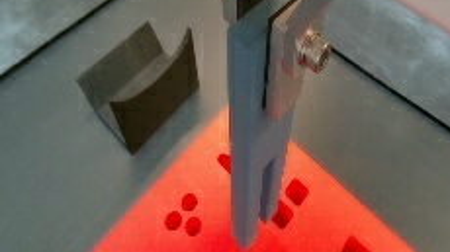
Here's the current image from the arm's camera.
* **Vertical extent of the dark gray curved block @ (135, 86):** 64 millimeters
